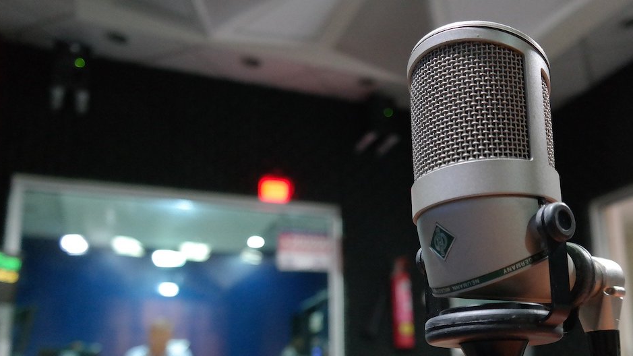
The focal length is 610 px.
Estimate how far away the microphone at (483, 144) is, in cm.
55.6
